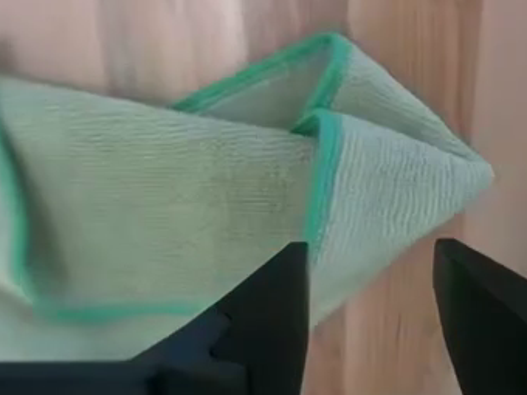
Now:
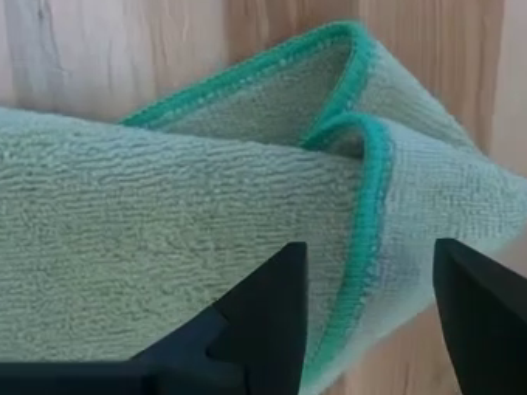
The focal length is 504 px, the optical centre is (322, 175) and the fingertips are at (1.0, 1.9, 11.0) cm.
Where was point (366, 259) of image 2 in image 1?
[320, 222]
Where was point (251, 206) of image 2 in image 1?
[249, 173]
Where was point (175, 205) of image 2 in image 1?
[197, 168]
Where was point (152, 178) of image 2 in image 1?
[182, 148]
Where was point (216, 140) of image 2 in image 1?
[227, 122]
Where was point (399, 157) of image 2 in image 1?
[346, 145]
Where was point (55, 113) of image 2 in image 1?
[126, 99]
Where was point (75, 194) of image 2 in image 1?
[135, 158]
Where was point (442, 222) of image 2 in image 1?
[386, 197]
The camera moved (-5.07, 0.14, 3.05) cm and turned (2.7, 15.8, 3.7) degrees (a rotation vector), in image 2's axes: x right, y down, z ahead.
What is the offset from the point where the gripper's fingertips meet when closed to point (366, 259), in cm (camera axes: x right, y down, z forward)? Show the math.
In image 1: (320, 222)
Lens distortion: small
Corrected for the turn = (320, 222) rotated by (-2.7, -15.8, -3.7) degrees = (181, 253)
Shift in x = 181 - 366 = -185 px
Pixels from centre = 181 - 322 = -141 px
Depth = (focal length · move right - pixels from centre · move ahead) / shift = (504 · (-5.07) - (-141) · 3.05) / (-185) = (-2555.28 - (-430.05)) / (-185) = -2125.23 / (-185) = 11.5 cm
Right of the camera = (x - centre x) · depth / focal length = (366 - 322) · 11.5 / 504 = 1.0 cm
Down from the camera = (y - centre y) · depth / focal length = (259 - 175) · 11.5 / 504 = 1.9 cm
From the fingertips = (right, down, depth) - fingertips = (1.0, 1.9, 11.5) - (1.0, 1.9, 11.0) = (0.0, 0.0, 0.5) cm
Between the fingers? maybe
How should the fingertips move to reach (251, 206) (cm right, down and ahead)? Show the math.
In image 1: (249, 173)
Lens distortion: small
Corrected for the turn = (249, 173) rotated by (-2.7, -15.8, -3.7) degrees = (98, 208)
Shift in x = 98 - 251 = -153 px
Pixels from centre = 98 - 322 = -224 px
Depth = (focal length · move right - pixels from centre · move ahead) / shift = (504 · (-5.07) - (-224) · 3.05) / (-153) = (-2555.28 - (-683.2)) / (-153) = -1872.08 / (-153) = 12.2 cm
Right of the camera = (x - centre x) · depth / focal length = (251 - 322) · 12.2 / 504 = -1.7 cm
Down from the camera = (y - centre y) · depth / focal length = (206 - 175) · 12.2 / 504 = 0.8 cm
From the fingertips = (right, down, depth) - fingertips = (-1.7, 0.8, 12.2) - (1.0, 1.9, 11.0) = (-2.7, -1.1, 1.2) cm
Between the fingers? no
